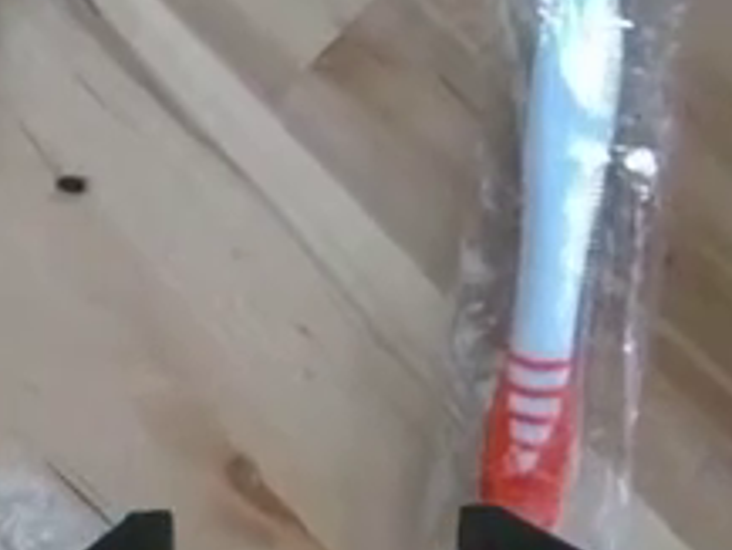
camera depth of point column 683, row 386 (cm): 18.2
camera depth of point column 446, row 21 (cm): 18.6
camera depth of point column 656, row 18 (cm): 18.2
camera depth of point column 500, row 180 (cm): 18.5
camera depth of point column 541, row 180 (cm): 17.5
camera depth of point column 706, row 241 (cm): 18.1
